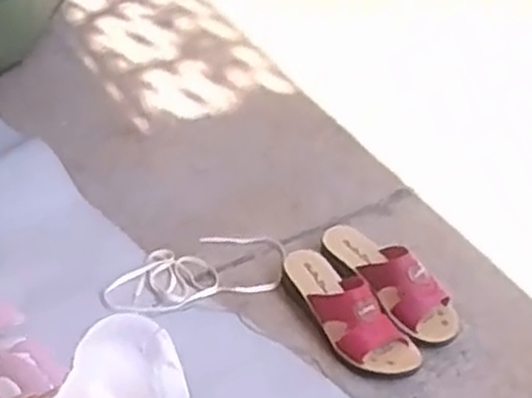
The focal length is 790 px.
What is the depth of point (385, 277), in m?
1.018
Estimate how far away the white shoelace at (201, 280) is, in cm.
108.7
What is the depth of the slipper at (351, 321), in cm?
101.5
